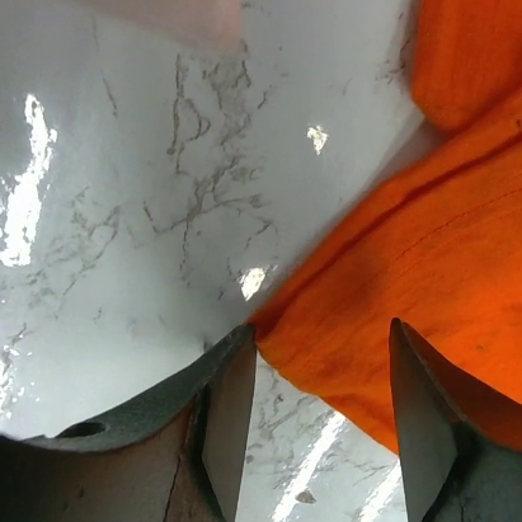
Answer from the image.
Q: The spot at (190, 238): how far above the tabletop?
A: Approximately 0 mm
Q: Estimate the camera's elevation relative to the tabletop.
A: Approximately 122 mm
